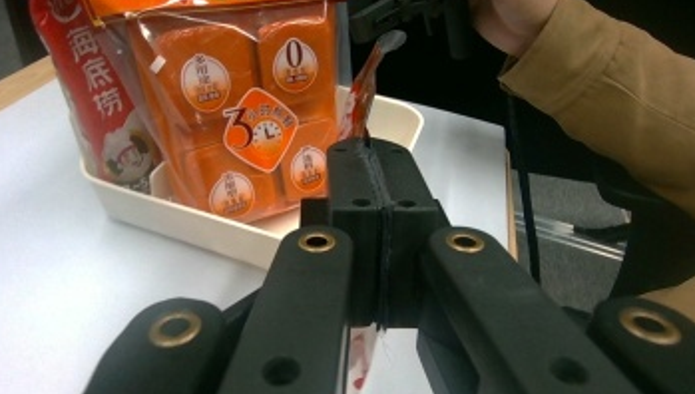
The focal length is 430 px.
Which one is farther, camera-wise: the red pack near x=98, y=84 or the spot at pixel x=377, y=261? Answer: the red pack near x=98, y=84
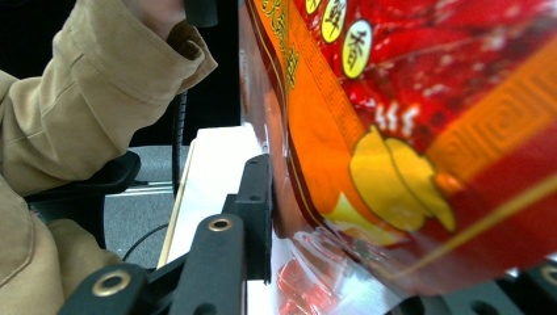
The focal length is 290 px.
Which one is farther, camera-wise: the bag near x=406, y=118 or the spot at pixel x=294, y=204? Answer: the spot at pixel x=294, y=204
